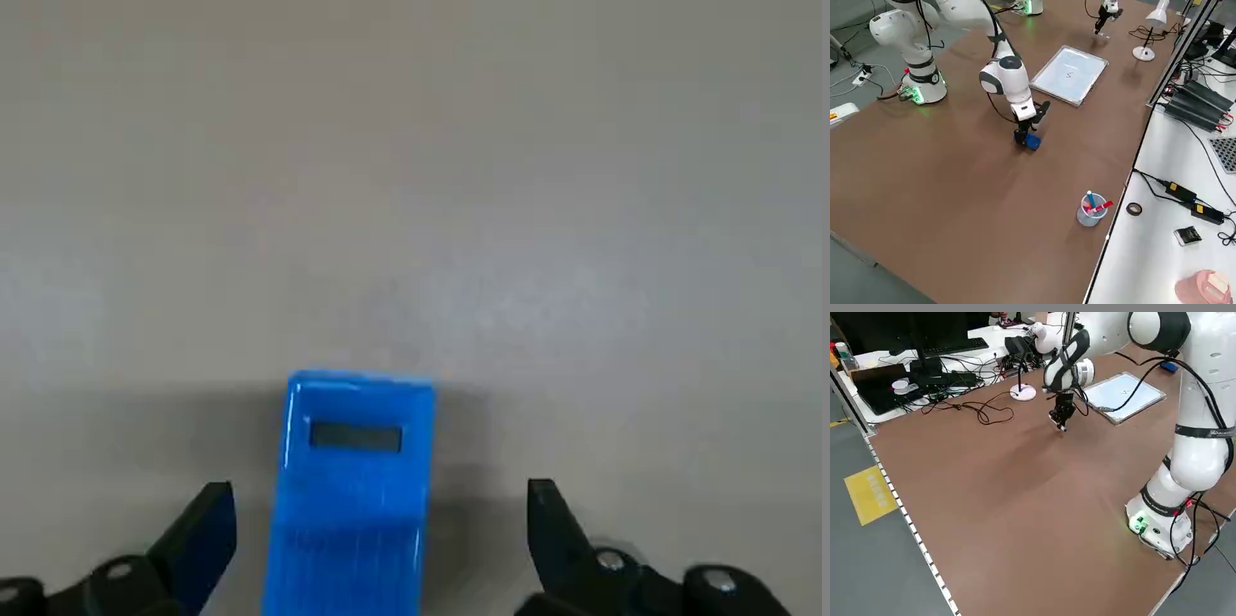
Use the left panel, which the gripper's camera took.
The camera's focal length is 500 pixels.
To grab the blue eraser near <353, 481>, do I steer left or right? left
